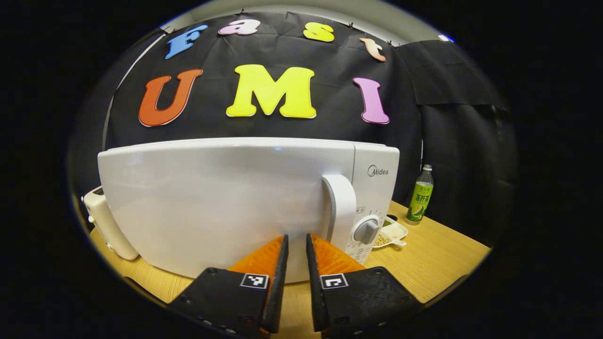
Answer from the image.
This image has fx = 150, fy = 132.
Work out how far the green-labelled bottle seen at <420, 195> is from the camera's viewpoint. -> About 33.7 centimeters
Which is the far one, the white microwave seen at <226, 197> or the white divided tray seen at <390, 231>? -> The white divided tray
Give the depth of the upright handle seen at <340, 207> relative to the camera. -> About 11.7 centimeters
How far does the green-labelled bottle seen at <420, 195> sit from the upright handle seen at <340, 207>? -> About 39.7 centimeters
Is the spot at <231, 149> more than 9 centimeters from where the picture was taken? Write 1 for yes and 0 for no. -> 1
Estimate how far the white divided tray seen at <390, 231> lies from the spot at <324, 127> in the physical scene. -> About 50.0 centimeters
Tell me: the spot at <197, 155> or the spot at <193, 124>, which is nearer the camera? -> The spot at <197, 155>
